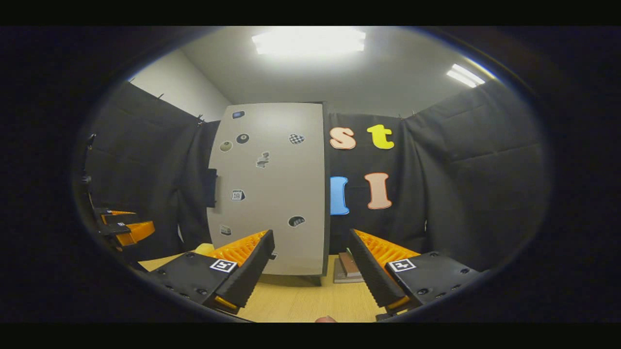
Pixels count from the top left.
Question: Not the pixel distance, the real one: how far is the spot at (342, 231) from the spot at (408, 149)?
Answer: About 81.8 centimetres.

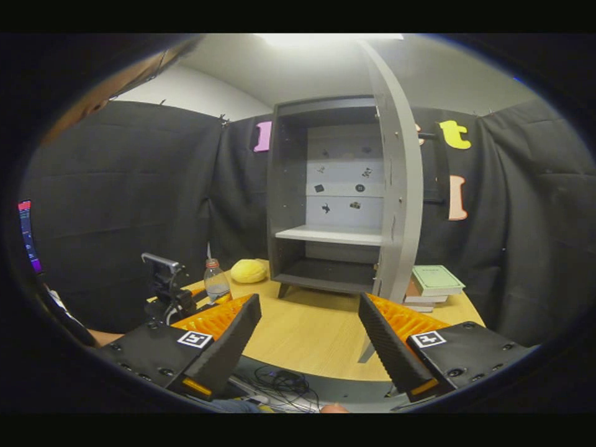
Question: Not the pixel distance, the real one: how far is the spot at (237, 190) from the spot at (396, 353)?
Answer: About 109.1 centimetres.

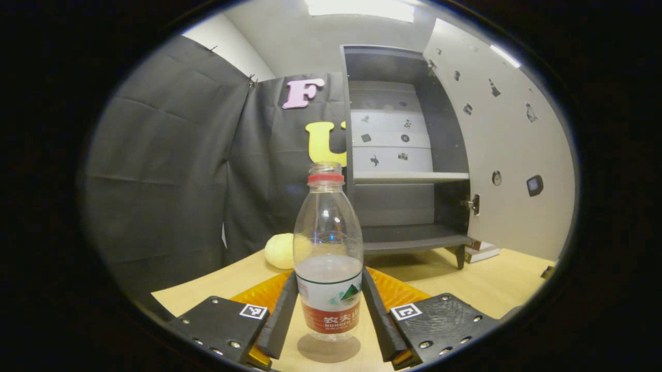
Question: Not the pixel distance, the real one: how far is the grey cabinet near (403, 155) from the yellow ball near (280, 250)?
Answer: About 66.5 centimetres.

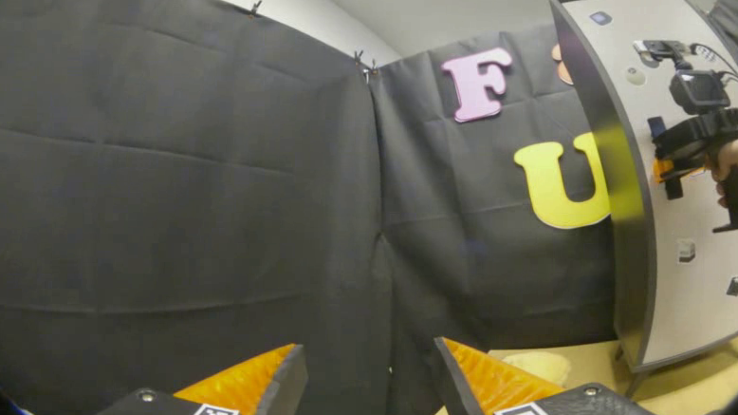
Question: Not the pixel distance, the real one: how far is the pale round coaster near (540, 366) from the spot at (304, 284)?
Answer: About 67.4 centimetres.

